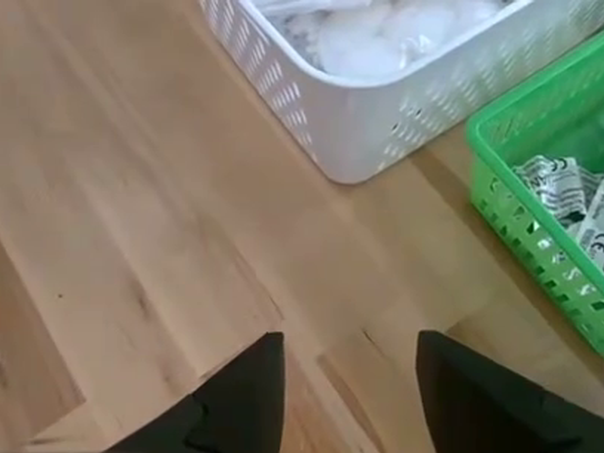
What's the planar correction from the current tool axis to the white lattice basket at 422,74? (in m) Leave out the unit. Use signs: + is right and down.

0.023, -0.059

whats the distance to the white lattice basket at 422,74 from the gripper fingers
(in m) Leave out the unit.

0.089

